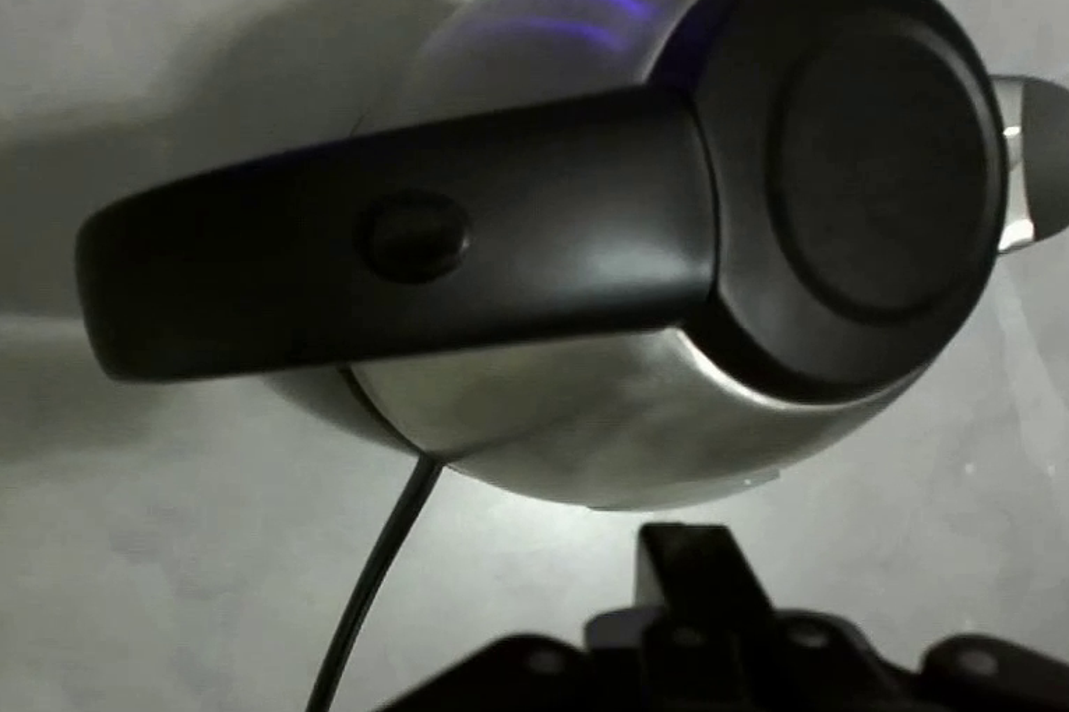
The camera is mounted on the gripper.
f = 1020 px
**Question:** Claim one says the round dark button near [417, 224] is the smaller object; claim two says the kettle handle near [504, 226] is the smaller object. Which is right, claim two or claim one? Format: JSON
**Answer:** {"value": "claim one"}

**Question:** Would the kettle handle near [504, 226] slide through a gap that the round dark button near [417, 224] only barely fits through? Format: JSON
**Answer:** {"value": "no"}

